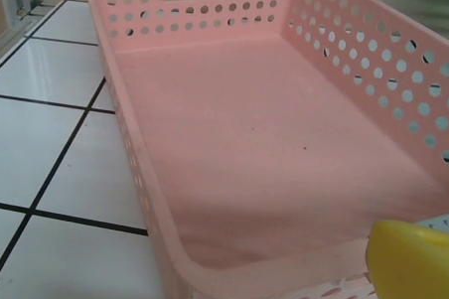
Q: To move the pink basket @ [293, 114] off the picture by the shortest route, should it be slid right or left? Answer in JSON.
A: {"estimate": "right"}
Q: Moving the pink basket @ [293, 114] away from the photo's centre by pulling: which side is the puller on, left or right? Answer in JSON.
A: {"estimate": "right"}
